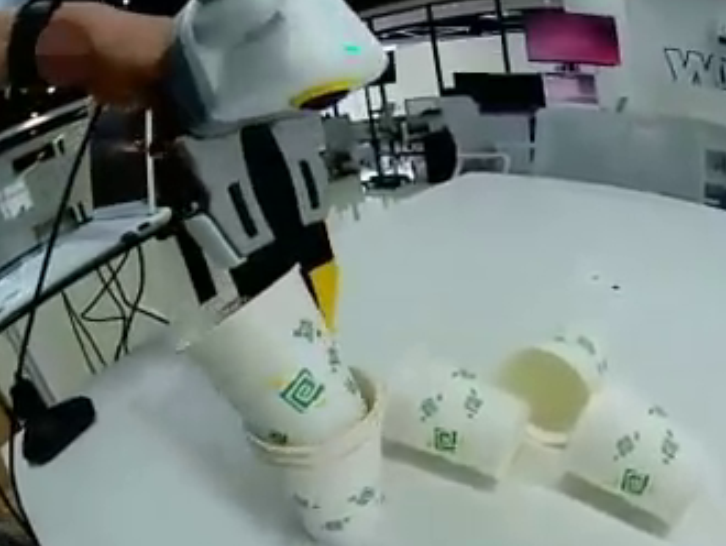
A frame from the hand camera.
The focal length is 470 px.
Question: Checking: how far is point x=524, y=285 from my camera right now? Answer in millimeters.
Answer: 538

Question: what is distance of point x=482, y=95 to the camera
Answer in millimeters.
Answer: 4132

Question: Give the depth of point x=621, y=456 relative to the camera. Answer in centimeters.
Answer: 21.3

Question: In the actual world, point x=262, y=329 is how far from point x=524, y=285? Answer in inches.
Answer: 16.5

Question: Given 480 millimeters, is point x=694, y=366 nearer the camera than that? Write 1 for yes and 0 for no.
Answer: 1

